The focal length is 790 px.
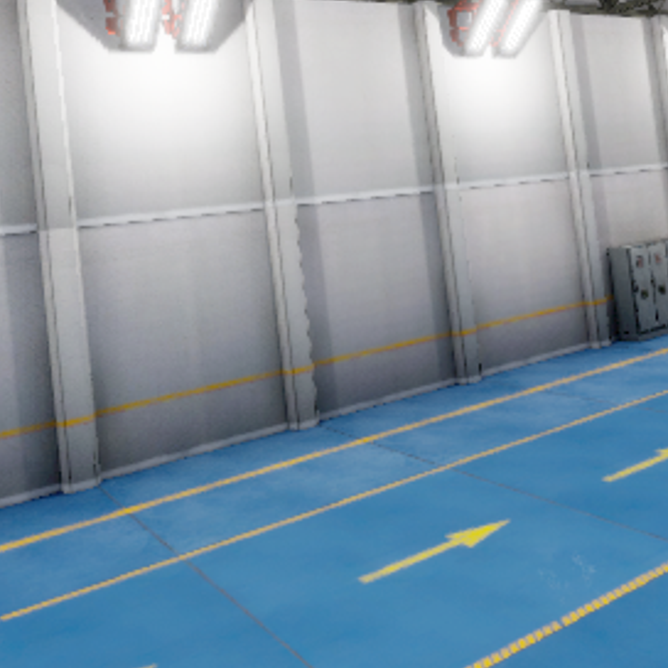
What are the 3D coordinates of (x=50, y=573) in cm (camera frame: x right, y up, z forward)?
(-329, -265, 978)

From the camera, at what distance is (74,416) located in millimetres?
12476

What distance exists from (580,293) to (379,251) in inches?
230

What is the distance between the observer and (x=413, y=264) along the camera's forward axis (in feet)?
52.7

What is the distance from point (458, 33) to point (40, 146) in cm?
926

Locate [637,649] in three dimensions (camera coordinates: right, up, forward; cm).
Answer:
(244, -245, 705)

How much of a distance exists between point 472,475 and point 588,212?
9.38m

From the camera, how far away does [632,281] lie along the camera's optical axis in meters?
18.7

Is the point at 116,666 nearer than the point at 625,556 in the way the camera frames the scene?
Yes

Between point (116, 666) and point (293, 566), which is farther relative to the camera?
point (293, 566)

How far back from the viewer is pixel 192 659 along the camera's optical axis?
25.1 feet

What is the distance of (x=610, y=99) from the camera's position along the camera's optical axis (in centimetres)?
1900

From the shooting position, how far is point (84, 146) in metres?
12.3

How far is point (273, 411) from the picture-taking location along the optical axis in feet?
47.9

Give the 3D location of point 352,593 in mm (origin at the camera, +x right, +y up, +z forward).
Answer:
(172, -2467, 8513)

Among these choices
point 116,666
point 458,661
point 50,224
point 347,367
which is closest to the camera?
point 458,661

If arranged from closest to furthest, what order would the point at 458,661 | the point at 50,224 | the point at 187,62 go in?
the point at 458,661
the point at 50,224
the point at 187,62

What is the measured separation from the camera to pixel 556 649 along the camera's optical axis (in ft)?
23.6

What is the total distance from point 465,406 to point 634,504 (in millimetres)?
5300

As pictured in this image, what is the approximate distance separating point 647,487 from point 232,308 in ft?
23.3

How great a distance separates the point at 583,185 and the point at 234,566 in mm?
12786

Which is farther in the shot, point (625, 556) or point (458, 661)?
point (625, 556)

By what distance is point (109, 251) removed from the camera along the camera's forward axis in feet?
41.7
